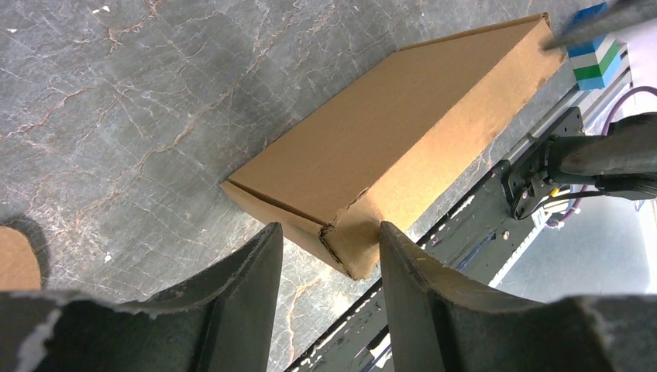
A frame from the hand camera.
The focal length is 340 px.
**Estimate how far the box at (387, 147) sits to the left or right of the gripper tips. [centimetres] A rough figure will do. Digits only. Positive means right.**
3

